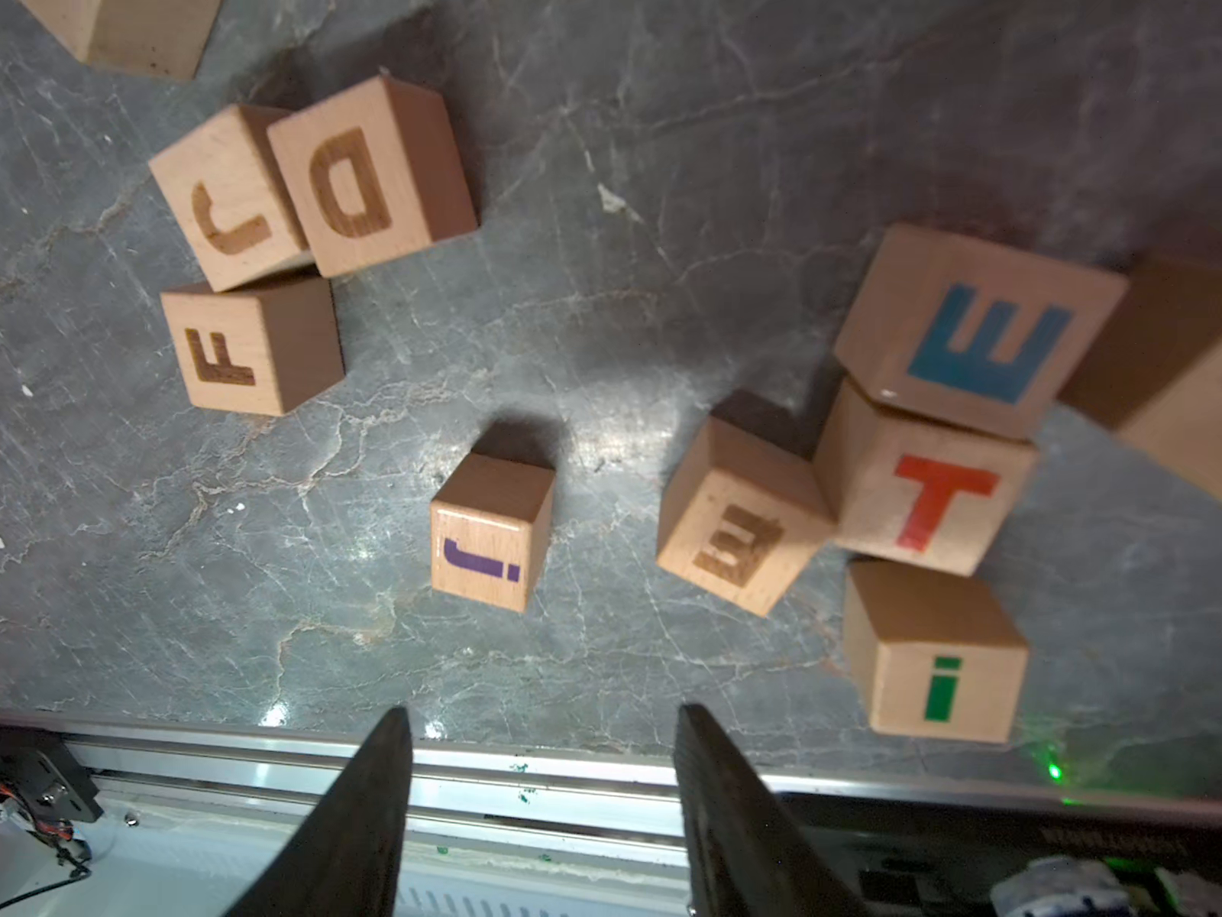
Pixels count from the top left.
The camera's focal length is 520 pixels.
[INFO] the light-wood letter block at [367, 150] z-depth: 10.5 centimeters
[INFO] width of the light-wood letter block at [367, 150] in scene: 3.9 centimeters
